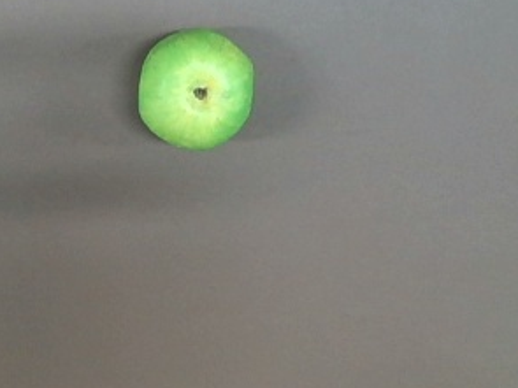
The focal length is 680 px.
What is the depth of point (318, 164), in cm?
49.7
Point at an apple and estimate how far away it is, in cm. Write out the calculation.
Pixel: (199, 78)
Edges: (196, 28), (196, 148)
Apparent size = 148 - 28 = 120 px
Actual size ≈ 7.6 cm
Distance from the camera = focal length × actual size / apparent size = 680 × 7.6 / 120 = 43.1 cm
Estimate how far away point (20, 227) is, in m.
0.527
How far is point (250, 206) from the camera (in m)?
0.510
